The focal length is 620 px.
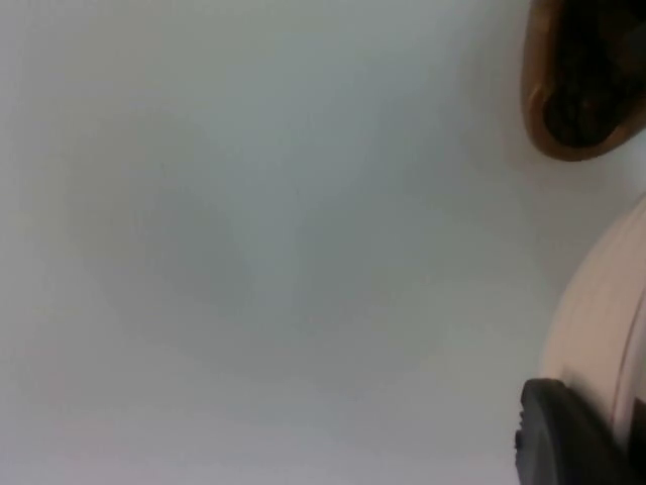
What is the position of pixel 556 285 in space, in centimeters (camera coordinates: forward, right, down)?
(25.1, 9.2, 1.3)

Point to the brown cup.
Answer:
(580, 82)

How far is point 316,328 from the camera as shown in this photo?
0.247 metres

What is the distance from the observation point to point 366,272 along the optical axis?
0.817 feet

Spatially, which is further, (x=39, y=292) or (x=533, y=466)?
(x=39, y=292)

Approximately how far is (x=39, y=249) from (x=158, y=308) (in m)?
0.052

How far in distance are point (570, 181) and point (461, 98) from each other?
5.6 centimetres

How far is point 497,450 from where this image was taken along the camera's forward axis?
0.247 meters

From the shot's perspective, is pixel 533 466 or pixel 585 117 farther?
pixel 585 117

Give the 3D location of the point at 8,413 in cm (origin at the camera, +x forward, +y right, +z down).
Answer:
(24.2, -12.3, 6.2)

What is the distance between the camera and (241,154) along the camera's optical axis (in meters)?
0.249

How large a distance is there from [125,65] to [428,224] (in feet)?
0.451

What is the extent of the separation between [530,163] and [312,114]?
91mm

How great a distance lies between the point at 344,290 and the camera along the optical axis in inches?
9.78

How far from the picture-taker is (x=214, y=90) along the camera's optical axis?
251 millimetres

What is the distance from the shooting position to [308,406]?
246mm

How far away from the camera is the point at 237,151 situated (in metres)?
0.250

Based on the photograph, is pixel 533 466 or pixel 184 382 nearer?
pixel 533 466
